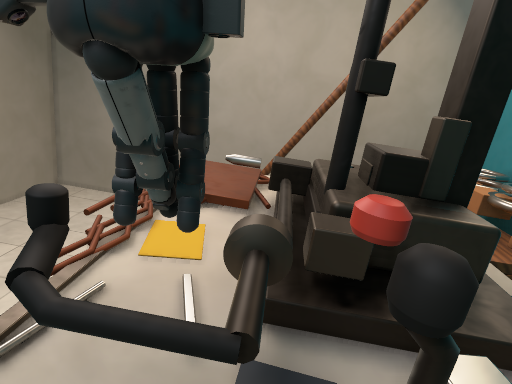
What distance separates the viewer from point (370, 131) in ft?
8.706

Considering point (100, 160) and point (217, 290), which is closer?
point (217, 290)

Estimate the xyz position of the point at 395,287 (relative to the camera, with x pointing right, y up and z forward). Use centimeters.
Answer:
(8.4, -5.8, 18.8)

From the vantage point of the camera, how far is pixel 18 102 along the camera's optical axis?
8.149 ft

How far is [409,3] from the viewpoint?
235.9 cm

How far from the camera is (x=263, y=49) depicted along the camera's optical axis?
100.53 inches

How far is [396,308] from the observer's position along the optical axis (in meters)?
0.186

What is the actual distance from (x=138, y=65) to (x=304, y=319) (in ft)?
1.464

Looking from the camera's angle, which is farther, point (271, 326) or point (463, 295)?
point (271, 326)

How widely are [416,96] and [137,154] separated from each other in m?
2.835

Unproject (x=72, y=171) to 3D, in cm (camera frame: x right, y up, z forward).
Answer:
(-180.0, 20.1, 304.1)

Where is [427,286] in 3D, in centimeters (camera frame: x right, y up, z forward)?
(9.4, -5.2, 17.0)

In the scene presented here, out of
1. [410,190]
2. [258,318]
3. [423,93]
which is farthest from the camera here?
[423,93]

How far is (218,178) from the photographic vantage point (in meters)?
1.142

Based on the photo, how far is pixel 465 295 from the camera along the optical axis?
16.7cm

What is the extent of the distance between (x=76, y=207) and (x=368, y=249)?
2.729m

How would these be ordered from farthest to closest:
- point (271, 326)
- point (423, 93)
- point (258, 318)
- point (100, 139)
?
1. point (100, 139)
2. point (423, 93)
3. point (271, 326)
4. point (258, 318)

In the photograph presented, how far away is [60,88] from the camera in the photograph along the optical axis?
9.241ft

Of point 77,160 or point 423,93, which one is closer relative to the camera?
point 423,93

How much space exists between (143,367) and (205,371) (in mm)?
78

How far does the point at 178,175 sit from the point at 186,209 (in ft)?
0.115

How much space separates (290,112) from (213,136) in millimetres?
718

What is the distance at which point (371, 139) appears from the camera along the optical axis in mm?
2672
